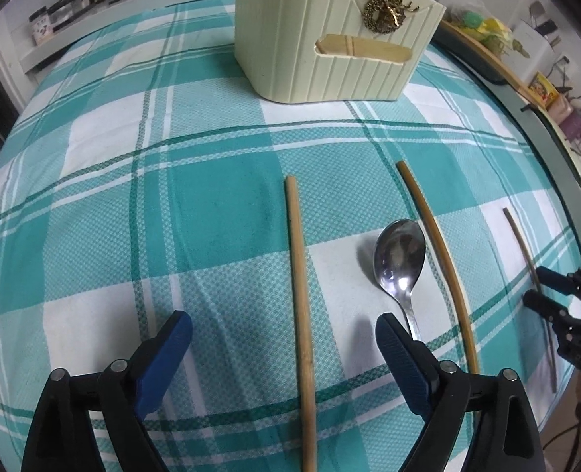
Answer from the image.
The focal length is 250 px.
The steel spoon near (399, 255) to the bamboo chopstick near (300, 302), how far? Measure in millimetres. 57 mm
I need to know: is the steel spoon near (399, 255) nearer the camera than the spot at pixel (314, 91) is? yes
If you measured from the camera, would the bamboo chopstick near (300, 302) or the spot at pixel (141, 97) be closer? the bamboo chopstick near (300, 302)
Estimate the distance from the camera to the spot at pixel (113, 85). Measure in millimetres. 178 mm
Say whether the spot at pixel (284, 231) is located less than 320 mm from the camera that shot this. yes
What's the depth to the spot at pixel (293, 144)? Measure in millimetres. 163 mm
